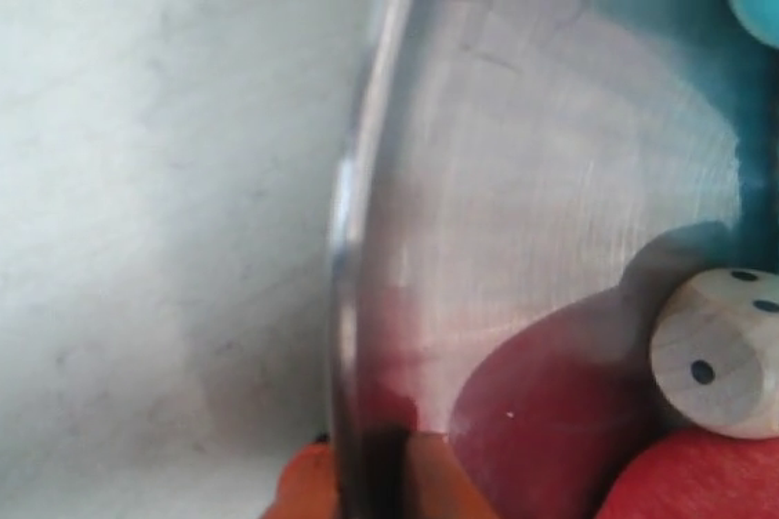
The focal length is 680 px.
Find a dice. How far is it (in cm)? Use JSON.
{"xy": [738, 352], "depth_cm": 14.1}
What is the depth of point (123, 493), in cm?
11.0
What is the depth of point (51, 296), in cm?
9.7
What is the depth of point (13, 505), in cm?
10.2
